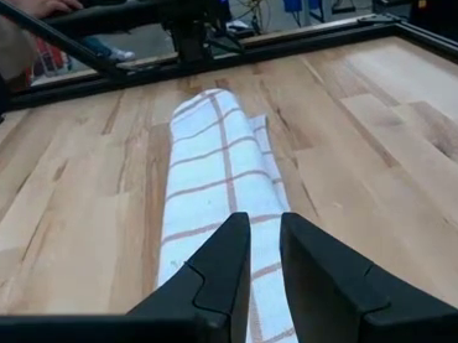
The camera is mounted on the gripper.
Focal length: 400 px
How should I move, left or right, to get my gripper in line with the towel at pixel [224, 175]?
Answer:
Left.
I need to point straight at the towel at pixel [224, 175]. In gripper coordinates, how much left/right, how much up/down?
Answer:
1.7 cm to the left, 8.3 cm down.
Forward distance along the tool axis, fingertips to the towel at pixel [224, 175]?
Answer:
About 24.4 cm.
